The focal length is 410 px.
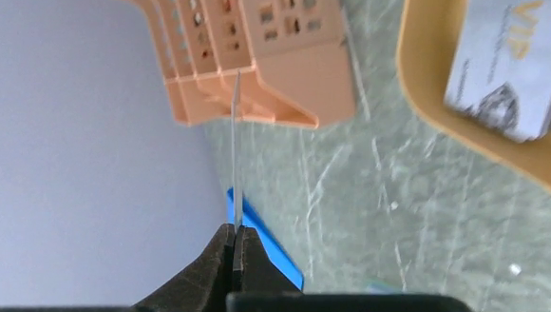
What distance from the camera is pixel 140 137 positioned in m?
0.789

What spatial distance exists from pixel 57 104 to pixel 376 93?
608mm

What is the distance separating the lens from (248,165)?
66.4 cm

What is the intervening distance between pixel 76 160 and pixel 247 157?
1.087 feet

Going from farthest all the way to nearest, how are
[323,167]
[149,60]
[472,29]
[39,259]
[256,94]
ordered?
1. [149,60]
2. [39,259]
3. [323,167]
4. [256,94]
5. [472,29]

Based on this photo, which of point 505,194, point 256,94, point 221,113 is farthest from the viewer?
point 221,113

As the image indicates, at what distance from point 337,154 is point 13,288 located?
62.8 cm

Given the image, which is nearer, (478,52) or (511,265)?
(478,52)

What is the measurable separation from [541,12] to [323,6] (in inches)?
7.39

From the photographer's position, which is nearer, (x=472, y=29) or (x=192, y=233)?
(x=472, y=29)

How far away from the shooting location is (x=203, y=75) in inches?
17.60

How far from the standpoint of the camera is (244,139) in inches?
25.21

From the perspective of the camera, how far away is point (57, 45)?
28.70 inches

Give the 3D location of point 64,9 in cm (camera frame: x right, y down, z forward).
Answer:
(-38.2, -26.2, 73.6)

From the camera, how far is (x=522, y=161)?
0.698 ft

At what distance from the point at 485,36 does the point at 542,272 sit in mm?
153

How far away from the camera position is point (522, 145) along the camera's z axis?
0.734 ft

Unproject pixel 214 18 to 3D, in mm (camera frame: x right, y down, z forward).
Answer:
(-58, -128, 391)

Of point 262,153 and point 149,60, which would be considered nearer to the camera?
point 262,153

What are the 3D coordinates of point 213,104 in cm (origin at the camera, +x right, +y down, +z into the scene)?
(-8.6, -7.0, 56.4)

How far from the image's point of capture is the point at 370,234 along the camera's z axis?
1.365 ft

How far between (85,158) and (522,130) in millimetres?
712

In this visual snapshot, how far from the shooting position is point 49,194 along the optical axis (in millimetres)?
716
